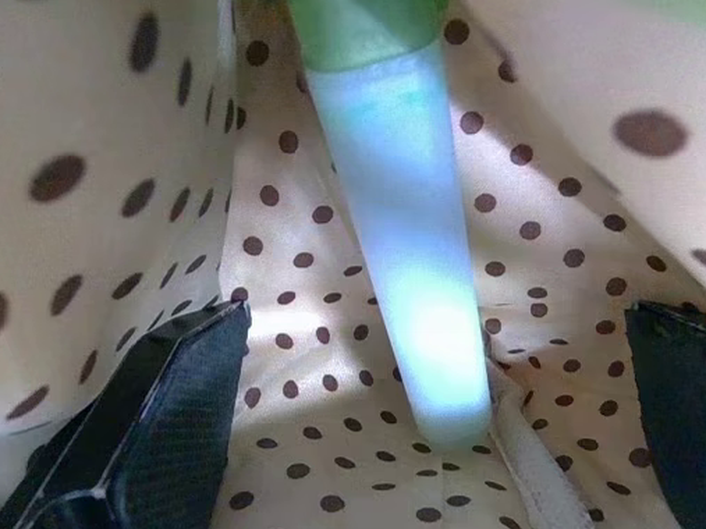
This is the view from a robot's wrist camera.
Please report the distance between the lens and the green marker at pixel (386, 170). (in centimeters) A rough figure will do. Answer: 7
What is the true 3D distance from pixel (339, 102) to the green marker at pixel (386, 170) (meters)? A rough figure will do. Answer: 0.01
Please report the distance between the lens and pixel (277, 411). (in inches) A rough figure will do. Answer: 4
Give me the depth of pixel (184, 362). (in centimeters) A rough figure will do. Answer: 7
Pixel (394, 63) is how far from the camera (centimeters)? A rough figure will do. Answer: 6
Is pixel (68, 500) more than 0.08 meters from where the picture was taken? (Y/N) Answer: N.
